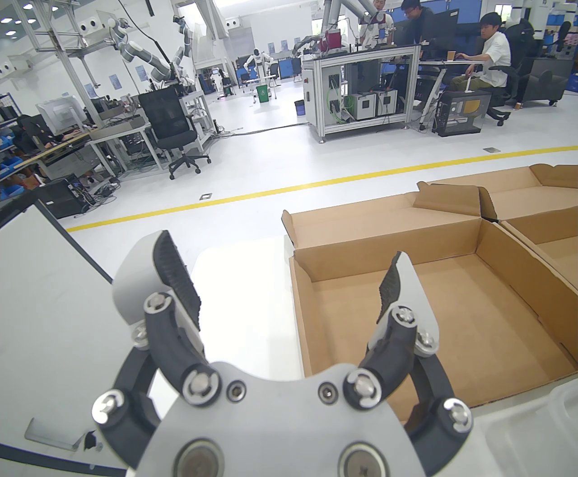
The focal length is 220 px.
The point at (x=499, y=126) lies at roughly 2.44 metres from the camera.
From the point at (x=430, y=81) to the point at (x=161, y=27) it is 4.05 metres.
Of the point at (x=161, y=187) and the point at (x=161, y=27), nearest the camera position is the point at (x=161, y=187).
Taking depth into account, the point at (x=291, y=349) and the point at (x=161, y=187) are 2.93 metres apart.
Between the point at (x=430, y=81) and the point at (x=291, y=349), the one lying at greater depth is the point at (x=430, y=81).
